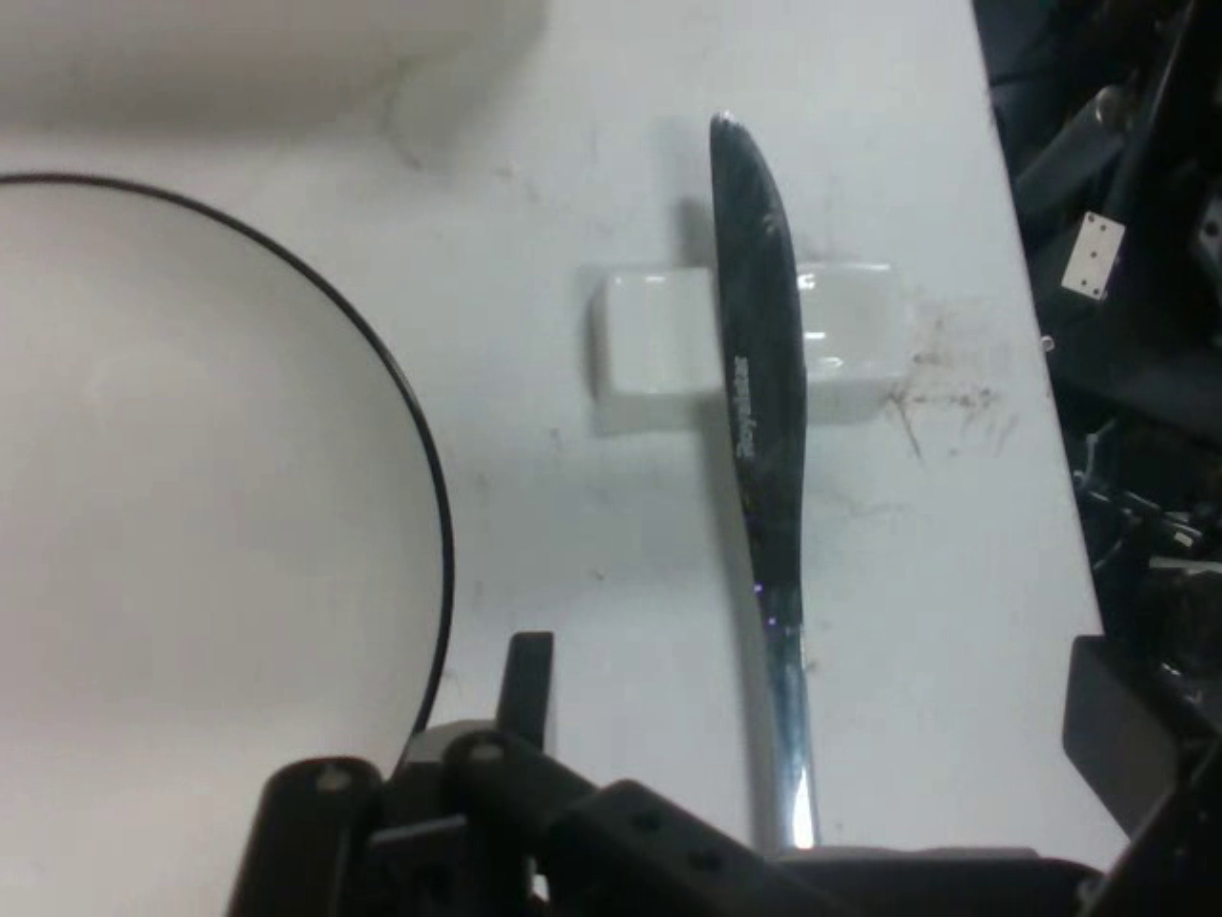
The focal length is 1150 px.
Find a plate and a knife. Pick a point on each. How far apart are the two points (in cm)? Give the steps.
Plate: pixel (226, 543), depth ≈ 27.2 cm
Knife: pixel (757, 276), depth ≈ 27.1 cm
Offset in the image plane ≈ 13.9 cm
Depth offset = 27.2 - 27.1 = 0.1 cm
Distance = √(offset in the image plane² + depth offset²) = √(13.9² + 0.1²) = 13.9 cm
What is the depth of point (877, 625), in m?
0.28
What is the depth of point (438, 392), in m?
0.28
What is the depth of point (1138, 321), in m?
0.61
